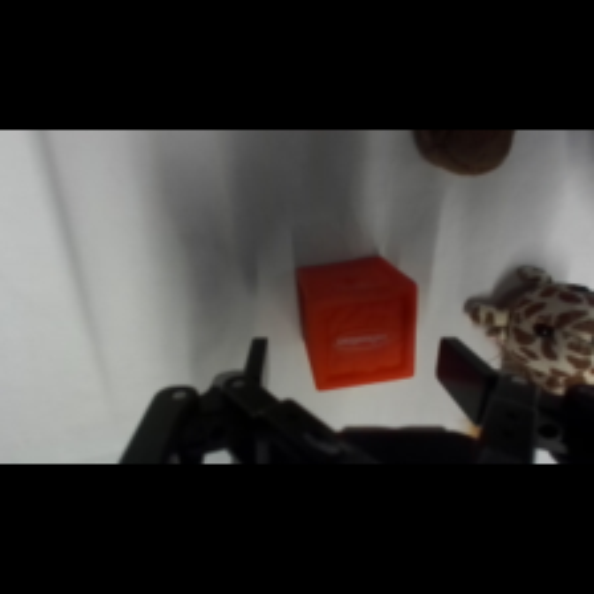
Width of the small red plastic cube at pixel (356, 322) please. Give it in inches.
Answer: ~2.2 inches
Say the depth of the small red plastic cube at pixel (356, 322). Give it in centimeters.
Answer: ~15.8 centimeters
